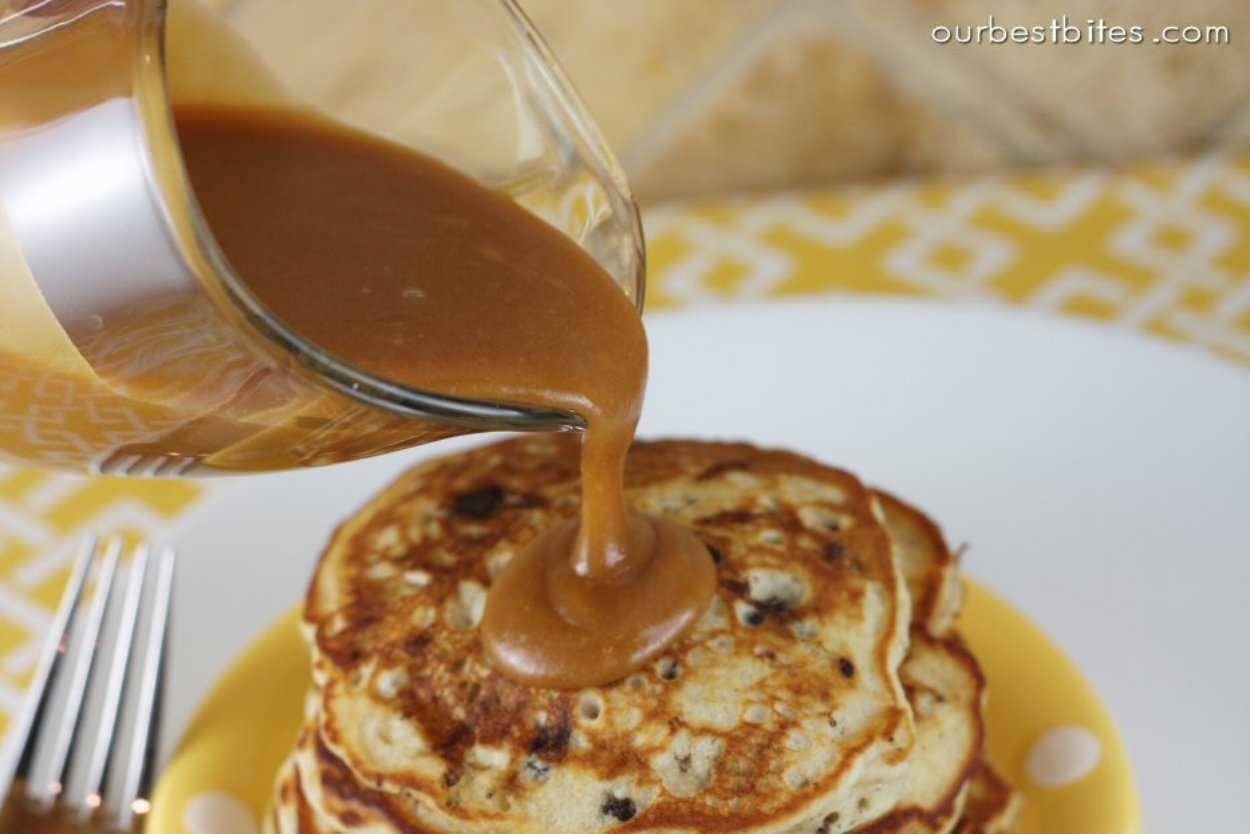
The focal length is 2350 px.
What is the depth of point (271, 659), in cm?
37.9
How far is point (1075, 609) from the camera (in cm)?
37.5
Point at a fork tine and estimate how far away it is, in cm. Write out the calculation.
Pixel: (105, 695)
Edges: (75, 815), (142, 545)
Span in pixels = √((142 − 75)² + (815 − 545)²) = 278 px
Physical span ≈ 4.4 cm
Distance from the camera = focal length × physical span ÷ span in pixels = 2350 × 4.4 ÷ 278 = 37.2 cm
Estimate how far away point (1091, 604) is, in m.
0.375
